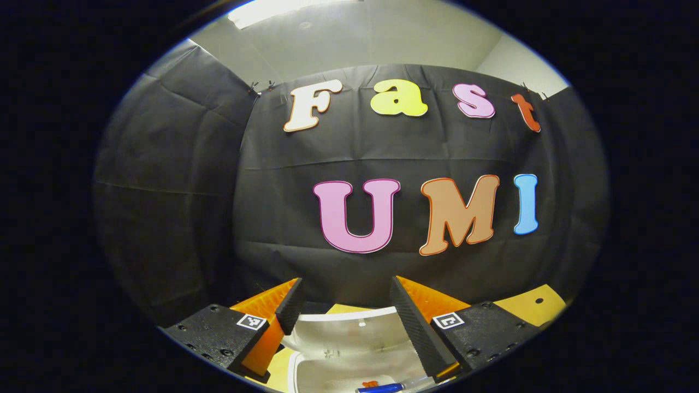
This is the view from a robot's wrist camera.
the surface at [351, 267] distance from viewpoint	59.7 cm.
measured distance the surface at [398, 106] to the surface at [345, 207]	48.2 cm.
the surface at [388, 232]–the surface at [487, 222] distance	37.8 cm.
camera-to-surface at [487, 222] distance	46.8 cm.
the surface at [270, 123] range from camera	68.4 cm.
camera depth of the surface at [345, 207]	58.8 cm.
